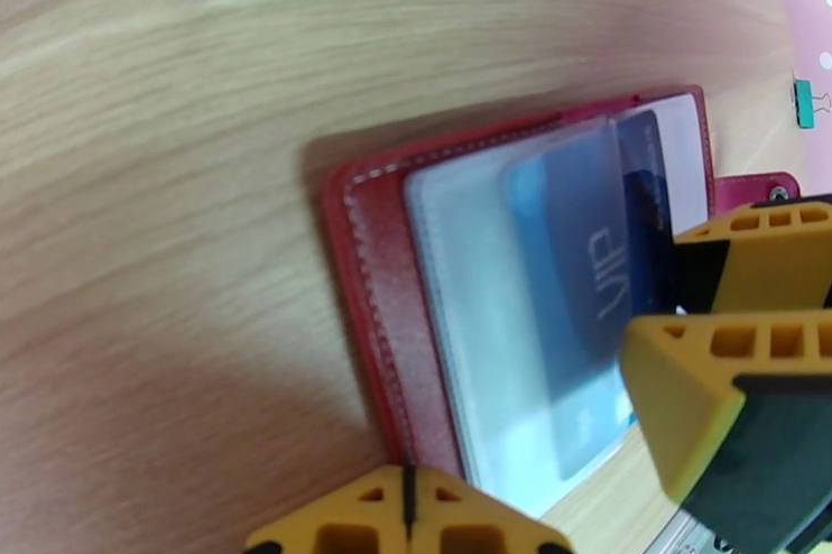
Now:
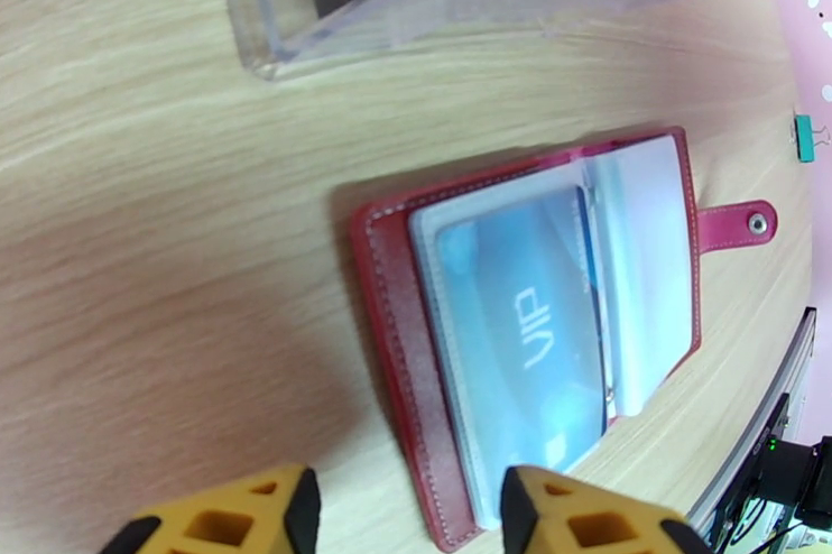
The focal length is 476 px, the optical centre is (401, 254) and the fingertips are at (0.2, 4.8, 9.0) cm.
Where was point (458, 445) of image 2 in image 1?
[463, 464]
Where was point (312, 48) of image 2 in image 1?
out of view
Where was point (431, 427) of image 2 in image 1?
[427, 441]
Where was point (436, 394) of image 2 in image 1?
[437, 405]
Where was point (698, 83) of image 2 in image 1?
[704, 33]
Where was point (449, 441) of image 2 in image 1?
[451, 458]
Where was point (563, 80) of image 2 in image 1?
[571, 12]
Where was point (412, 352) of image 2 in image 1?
[404, 356]
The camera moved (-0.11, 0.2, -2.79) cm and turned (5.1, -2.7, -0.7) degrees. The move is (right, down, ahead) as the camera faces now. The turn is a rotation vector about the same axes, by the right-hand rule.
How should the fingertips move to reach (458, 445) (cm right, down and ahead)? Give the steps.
Same point in image 1: (463, 464)
Lens distortion: small
Without the rotation = (463, 464) rotated by (-5.1, 2.7, 0.7) degrees = (486, 520)
Parallax in y = 520 − 445 = 75 px
Pixels from centre = 520 − 254 = 266 px
Depth = (focal length × move down − pixels from centre × move ahead) ÷ parallax = (476 × 0.2 − 266 × (-2.79)) ÷ 75 = (95.2 − (-742.14)) ÷ 75 = 837.34 ÷ 75 = 11.2 cm
Right of the camera ≈ 1.4 cm
Down from the camera ≈ 4.8 cm
Offset = (right, down, depth) − fingertips = (1.4, 4.8, 11.2) − (0.2, 4.8, 9.0) = (1.2, 0.0, 2.2) cm
Between the fingers? no
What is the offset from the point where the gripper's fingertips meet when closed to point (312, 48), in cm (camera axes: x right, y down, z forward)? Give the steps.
Same point in image 1: out of view, so can't triangulate
Estimated depth ≈ 8.9 cm
Right of the camera ≈ -1.8 cm
Down from the camera ≈ -4.2 cm
Offset = (right, down, depth) − fingertips = (-1.8, -4.2, 8.9) − (0.2, 4.8, 9.0) = (-2.0, -9.0, -0.1) cm
Between the fingers? no
